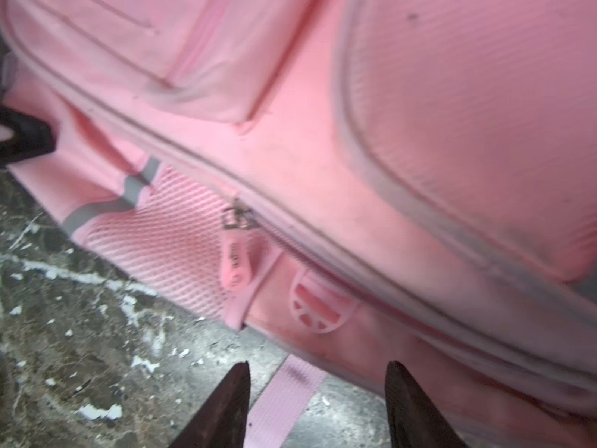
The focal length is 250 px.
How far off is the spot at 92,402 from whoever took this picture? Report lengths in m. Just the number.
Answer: 0.179
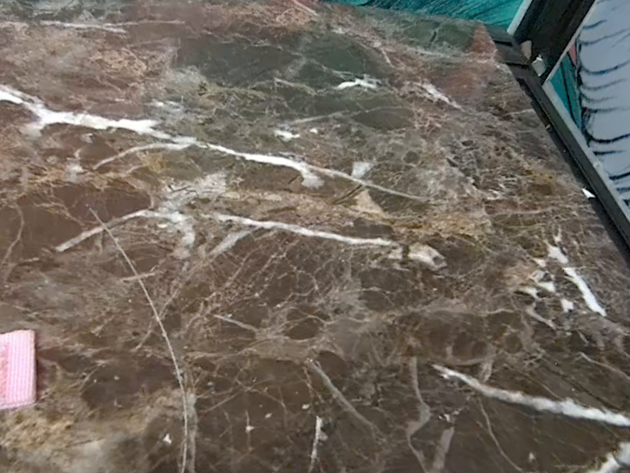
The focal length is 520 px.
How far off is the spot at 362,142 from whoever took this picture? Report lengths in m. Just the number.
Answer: 0.294
